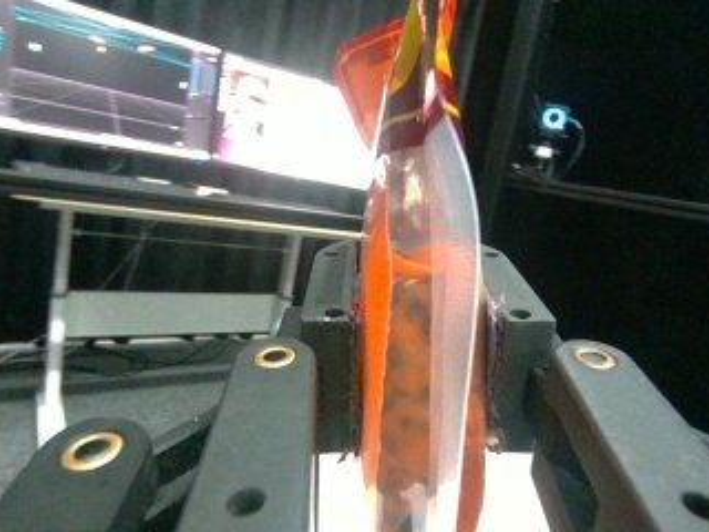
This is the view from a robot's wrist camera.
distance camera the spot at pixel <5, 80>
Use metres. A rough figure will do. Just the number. 1.21
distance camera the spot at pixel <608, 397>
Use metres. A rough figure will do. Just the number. 0.06
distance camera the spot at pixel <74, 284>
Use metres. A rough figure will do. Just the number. 1.63
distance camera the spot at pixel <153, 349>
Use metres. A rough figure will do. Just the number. 2.05
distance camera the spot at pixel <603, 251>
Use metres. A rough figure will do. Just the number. 1.28
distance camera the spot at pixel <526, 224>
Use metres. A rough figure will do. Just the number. 1.47
